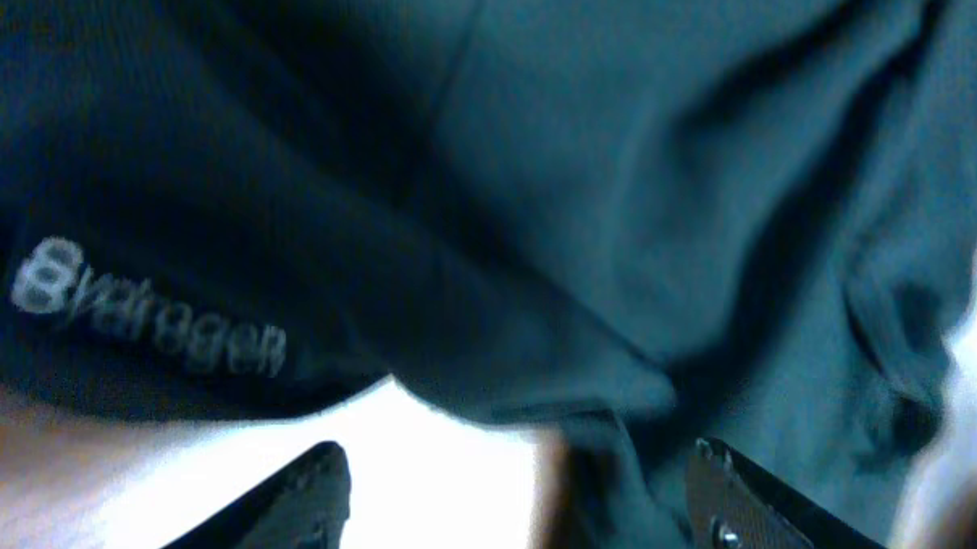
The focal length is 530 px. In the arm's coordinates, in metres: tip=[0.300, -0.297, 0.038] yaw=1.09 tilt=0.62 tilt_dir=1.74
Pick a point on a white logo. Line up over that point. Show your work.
White logo: pixel (58, 294)
Going straight down, the gripper lands at: (429, 397)
Error right in the picture ≈ -0.069 m
Error up in the picture ≈ 0.031 m
Picture right, in the arm's axes = (cos(yaw), sin(yaw)) = (cos(1.09), sin(1.09)) = (0.462, 0.887)
Picture up, in the arm's axes = (-sin(yaw), cos(yaw)) = (-0.887, 0.462)
Move = error right · picture right + error up · picture up = -0.069 · (0.462, 0.887) + 0.031 · (-0.887, 0.462) = (-0.059, -0.047) m
Target = tip + move = (0.300, -0.297) + (-0.059, -0.047) = (0.241, -0.344) m
Length of the move = √((-0.059)² + (-0.047)²) = 0.075 m
Lined up before moving (within 0.02 m)? 0.075 ≥ 0.02, so no
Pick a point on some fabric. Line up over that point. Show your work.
Fabric: pixel (619, 247)
Going straight down, the gripper lands at: (429, 397)
Error right in the picture ≈ 0.062 m
Error up in the picture ≈ 0.038 m
Picture right, in the arm's axes = (cos(yaw), sin(yaw)) = (cos(1.09), sin(1.09)) = (0.462, 0.887)
Picture up, in the arm's axes = (-sin(yaw), cos(yaw)) = (-0.887, 0.462)
Move = error right · picture right + error up · picture up = 0.062 · (0.462, 0.887) + 0.038 · (-0.887, 0.462) = (-0.005, 0.073) m
Target = tip + move = (0.300, -0.297) + (-0.005, 0.073) = (0.295, -0.224) m
Length of the move = √((-0.005)² + 0.073²) = 0.073 m
Lined up before moving (within 0.02 m)? 0.073 ≥ 0.02, so no
